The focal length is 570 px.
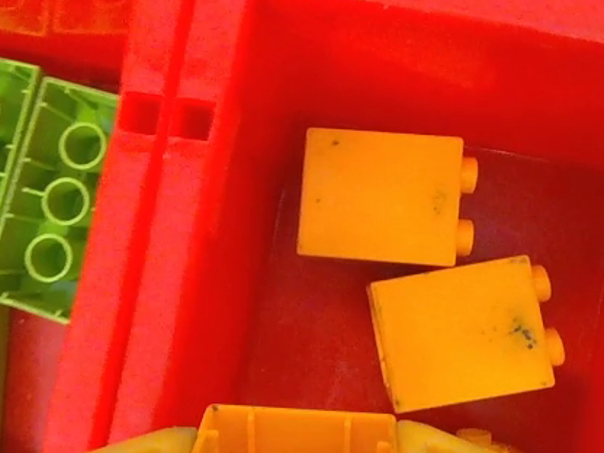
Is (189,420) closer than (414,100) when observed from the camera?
Yes

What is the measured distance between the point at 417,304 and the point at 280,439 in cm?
6.3

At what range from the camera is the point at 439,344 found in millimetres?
134

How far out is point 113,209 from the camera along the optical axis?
0.097m

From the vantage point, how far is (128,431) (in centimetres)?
9.3

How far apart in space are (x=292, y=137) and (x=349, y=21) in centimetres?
5.7

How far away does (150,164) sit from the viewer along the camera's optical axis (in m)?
0.097

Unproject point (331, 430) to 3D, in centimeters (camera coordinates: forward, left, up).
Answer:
(8.1, -0.4, -2.9)

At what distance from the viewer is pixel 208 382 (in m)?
0.121

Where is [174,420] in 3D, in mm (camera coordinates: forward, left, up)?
(99, 23, -34)

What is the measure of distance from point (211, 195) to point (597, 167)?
11.6cm

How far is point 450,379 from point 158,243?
7.8 cm

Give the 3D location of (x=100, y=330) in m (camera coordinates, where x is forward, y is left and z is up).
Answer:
(0.095, 0.034, -0.018)

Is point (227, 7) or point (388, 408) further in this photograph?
point (388, 408)

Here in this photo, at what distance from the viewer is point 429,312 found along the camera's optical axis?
0.135 meters

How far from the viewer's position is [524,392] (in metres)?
0.162

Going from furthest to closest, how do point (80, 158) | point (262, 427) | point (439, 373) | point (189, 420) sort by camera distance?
point (80, 158)
point (439, 373)
point (189, 420)
point (262, 427)

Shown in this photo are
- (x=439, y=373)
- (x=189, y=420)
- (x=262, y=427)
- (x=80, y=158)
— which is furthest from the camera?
(x=80, y=158)

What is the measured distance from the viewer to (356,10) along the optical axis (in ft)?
0.325

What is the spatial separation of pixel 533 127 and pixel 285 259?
3.02 inches

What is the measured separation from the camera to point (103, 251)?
0.317ft

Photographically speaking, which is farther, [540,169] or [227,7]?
[540,169]

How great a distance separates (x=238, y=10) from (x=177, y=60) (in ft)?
0.044
